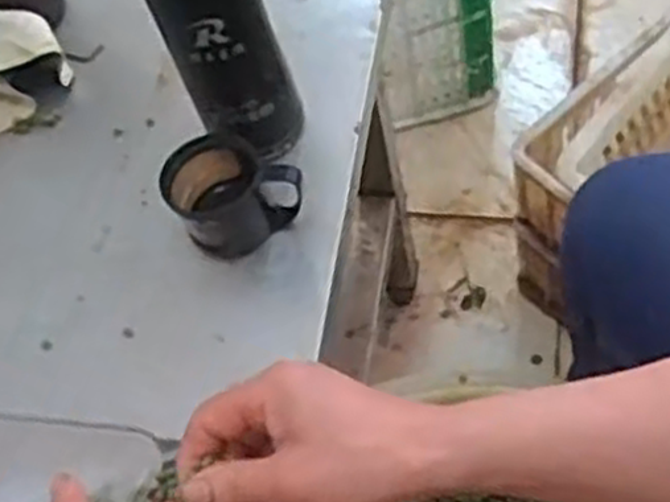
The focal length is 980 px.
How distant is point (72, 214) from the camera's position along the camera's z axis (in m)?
0.705

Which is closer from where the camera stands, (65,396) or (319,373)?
(319,373)

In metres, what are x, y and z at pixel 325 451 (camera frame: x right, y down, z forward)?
(-0.003, 0.088, 0.438)

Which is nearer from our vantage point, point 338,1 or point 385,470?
point 385,470

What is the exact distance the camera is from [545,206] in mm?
954

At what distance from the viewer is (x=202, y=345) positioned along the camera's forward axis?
633 millimetres

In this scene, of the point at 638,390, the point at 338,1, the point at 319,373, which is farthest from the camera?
the point at 338,1

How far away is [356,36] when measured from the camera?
2.492 ft

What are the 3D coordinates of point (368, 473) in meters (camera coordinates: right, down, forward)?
(0.015, 0.098, 0.436)

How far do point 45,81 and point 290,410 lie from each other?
0.421 metres

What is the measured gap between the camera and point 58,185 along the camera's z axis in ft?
2.370

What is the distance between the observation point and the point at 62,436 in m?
0.546

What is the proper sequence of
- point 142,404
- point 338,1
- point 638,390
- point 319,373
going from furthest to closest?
1. point 338,1
2. point 142,404
3. point 319,373
4. point 638,390

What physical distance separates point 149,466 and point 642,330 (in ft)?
1.018

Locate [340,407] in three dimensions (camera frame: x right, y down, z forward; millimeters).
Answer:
(3, 71, 455)

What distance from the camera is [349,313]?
2.898ft

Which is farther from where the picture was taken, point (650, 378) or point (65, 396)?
point (65, 396)

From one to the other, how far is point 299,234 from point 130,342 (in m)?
0.127

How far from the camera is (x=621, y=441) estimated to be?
1.361 ft

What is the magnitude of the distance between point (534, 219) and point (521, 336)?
0.175 m

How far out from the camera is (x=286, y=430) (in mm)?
463

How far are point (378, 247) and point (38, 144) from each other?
1.073ft

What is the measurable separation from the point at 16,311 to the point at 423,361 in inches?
21.35
